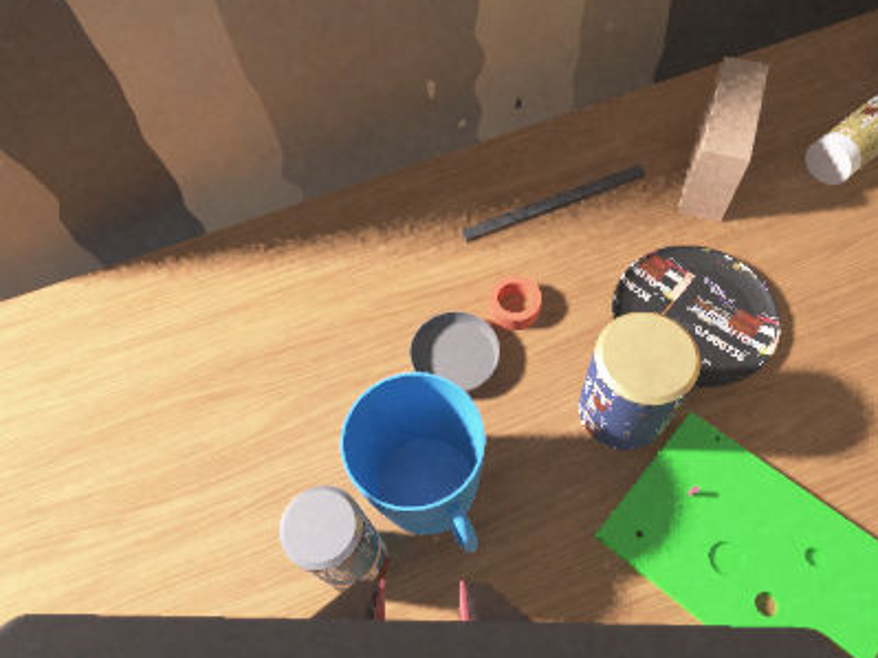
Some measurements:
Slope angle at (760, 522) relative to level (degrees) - 0°
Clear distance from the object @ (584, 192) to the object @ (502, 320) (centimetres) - 6.2cm
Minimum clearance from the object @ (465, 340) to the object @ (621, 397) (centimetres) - 7.5cm
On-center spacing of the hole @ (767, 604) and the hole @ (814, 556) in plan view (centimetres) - 5.4cm
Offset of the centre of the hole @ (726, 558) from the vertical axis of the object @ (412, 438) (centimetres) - 24.0cm
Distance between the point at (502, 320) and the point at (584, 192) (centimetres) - 17.1cm
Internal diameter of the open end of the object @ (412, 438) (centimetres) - 9.4cm
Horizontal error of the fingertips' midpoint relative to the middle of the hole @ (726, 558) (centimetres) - 21.1cm
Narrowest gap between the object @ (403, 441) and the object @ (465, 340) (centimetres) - 3.5cm
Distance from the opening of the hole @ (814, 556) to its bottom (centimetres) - 0.5cm
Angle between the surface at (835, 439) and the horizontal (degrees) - 0°
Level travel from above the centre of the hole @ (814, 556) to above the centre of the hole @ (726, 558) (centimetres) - 6.5cm
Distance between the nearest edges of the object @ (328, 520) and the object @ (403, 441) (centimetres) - 0.7cm
